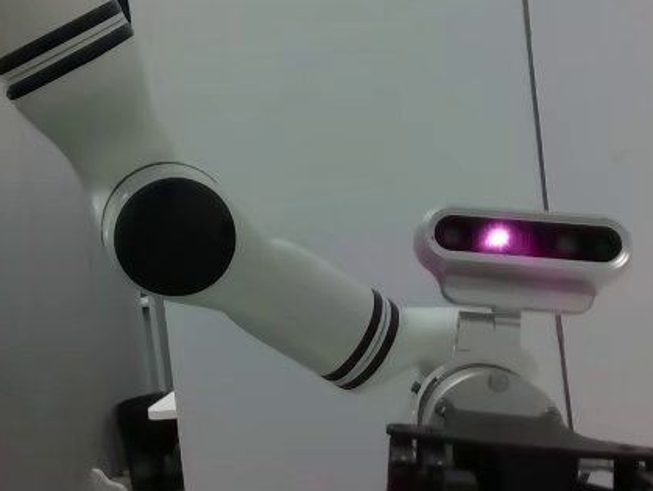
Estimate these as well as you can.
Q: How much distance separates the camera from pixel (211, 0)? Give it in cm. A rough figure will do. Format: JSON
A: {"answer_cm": 86}
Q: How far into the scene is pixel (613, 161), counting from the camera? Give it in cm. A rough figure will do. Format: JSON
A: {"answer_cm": 79}
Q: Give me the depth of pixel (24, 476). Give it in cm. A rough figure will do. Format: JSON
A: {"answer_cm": 264}
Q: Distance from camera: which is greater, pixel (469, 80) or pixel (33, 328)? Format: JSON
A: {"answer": "pixel (33, 328)"}
